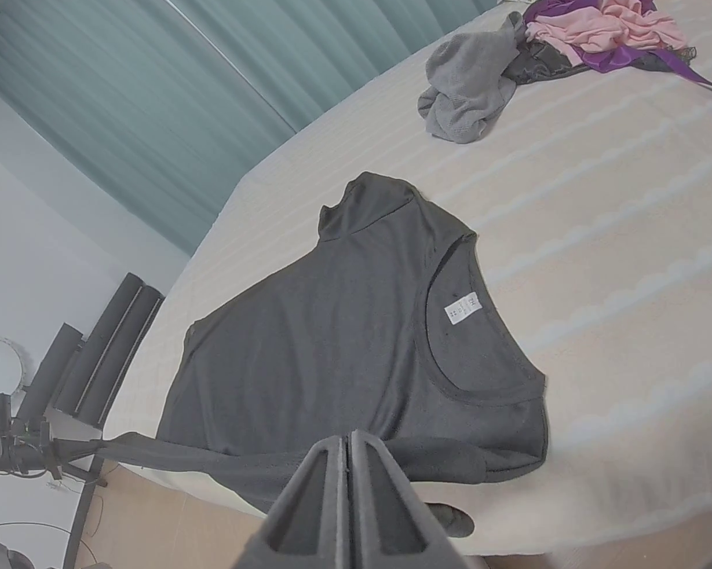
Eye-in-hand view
* **the spot at (127,64) distance from lens:** 128cm.
* **camera range to the spot at (240,63):** 135cm.
* **more distant: the spot at (357,151) or the spot at (208,191):** The spot at (208,191).
